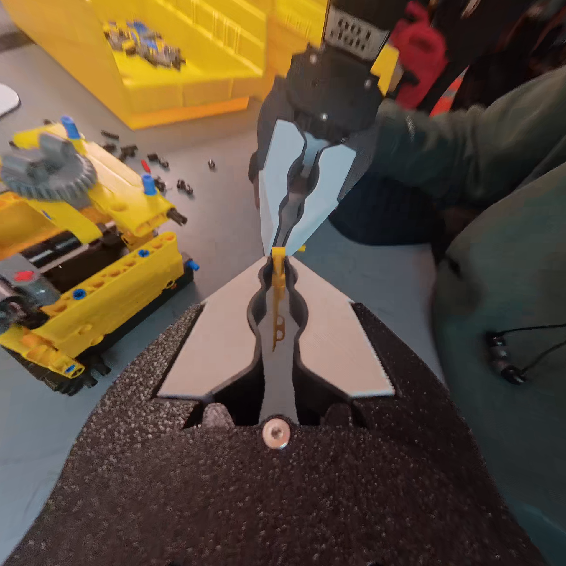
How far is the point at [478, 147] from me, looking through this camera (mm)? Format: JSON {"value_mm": 312}
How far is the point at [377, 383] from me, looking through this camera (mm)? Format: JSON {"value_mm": 67}
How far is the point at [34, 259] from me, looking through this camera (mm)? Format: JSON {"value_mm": 83}
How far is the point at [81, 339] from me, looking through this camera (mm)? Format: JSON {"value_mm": 117}
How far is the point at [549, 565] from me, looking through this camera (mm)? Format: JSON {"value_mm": 156}
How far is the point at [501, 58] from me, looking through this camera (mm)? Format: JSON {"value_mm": 2334}
